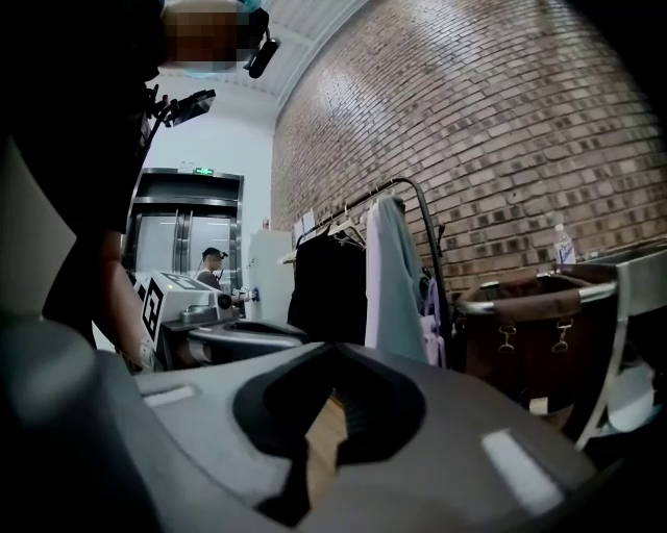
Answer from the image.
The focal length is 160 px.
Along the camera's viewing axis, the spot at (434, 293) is 46.0 centimetres out.
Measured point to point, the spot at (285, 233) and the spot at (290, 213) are 30.0 centimetres apart.
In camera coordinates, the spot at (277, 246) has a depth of 181.1 centimetres.
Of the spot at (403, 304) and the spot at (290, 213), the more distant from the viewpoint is the spot at (290, 213).
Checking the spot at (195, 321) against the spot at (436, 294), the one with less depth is the spot at (195, 321).
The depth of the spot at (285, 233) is 189.0 centimetres.
